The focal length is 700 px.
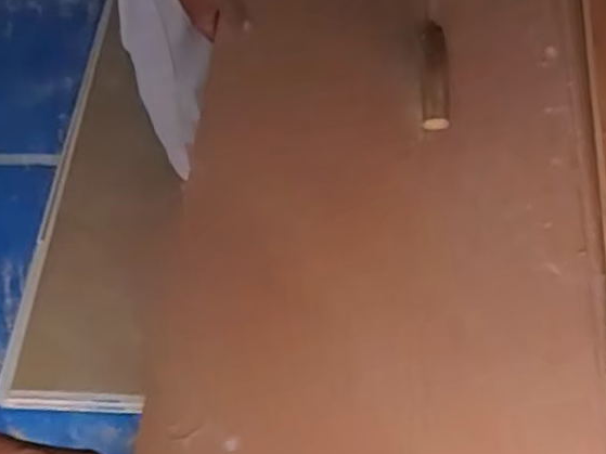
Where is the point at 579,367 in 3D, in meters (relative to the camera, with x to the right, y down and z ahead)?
(0.264, 0.134, 0.636)

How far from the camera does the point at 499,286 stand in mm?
714

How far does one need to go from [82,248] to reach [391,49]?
0.946m

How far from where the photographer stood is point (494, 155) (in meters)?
0.816

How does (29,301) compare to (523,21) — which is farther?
(29,301)

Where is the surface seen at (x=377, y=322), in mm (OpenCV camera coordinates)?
(79, 100, 719)

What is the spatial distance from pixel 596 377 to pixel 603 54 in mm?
434

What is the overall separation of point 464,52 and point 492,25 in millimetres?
54

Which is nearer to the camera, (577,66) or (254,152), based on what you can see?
(577,66)

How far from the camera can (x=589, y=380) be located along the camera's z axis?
62.8cm

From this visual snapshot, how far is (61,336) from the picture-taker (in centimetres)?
147.8

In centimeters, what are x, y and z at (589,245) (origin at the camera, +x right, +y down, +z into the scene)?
(30.3, 1.9, 71.6)

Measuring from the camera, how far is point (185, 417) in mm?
669

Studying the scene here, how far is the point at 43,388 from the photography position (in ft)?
4.768

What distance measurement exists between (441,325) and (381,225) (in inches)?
5.46

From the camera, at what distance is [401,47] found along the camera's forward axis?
87.9 centimetres

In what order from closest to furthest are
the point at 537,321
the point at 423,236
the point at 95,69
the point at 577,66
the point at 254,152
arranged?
the point at 537,321 → the point at 423,236 → the point at 577,66 → the point at 254,152 → the point at 95,69

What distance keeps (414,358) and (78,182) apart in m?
1.195

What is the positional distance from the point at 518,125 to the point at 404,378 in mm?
348

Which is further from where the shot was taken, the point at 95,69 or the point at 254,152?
the point at 95,69

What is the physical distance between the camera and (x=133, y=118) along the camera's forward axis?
1723mm

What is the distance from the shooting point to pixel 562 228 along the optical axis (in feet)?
2.416

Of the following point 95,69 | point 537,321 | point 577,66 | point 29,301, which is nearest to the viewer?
point 537,321
